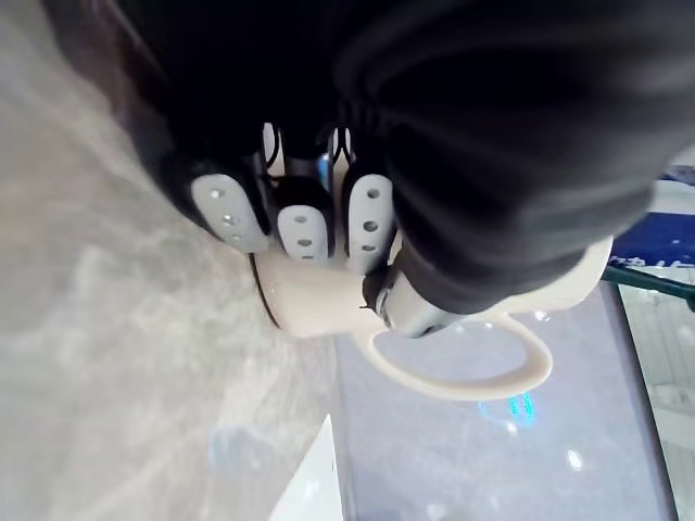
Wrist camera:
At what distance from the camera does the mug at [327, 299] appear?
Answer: ~5.8 inches
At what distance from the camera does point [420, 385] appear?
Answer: ~8.2 inches
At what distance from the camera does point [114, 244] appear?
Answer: ~3.1 inches
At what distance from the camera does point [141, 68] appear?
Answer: ~3.4 inches
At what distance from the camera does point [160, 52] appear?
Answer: ~2.7 inches
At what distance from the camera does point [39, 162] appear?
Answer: ~2.4 inches
